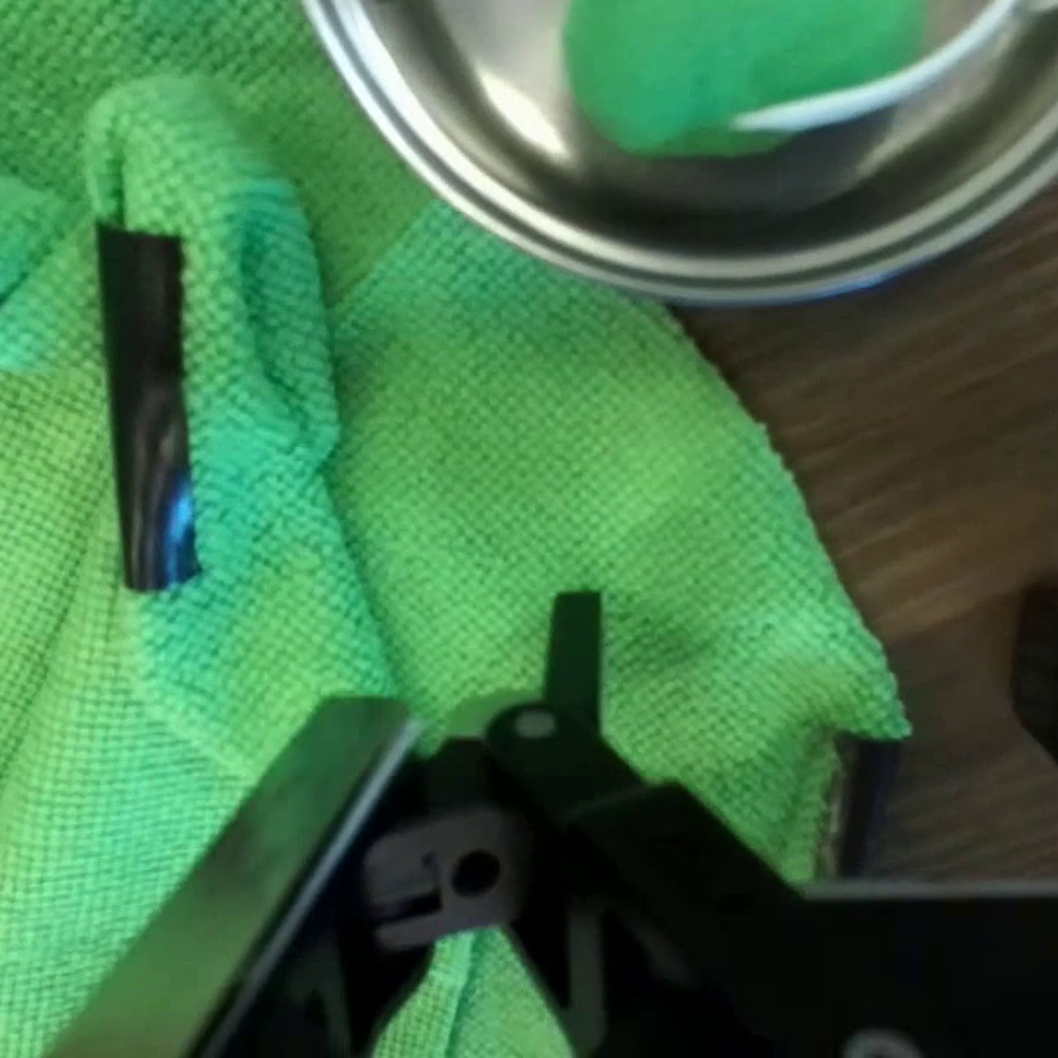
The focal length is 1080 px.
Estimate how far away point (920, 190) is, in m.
0.14
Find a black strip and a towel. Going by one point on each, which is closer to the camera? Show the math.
Black strip: at (141, 259), depth ≈ 12.8 cm
Towel: at (473, 443), depth ≈ 15.7 cm
Compare the depths: 12.8 < 15.7
Answer: black strip
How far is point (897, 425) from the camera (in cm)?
16.0
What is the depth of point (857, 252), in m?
0.13
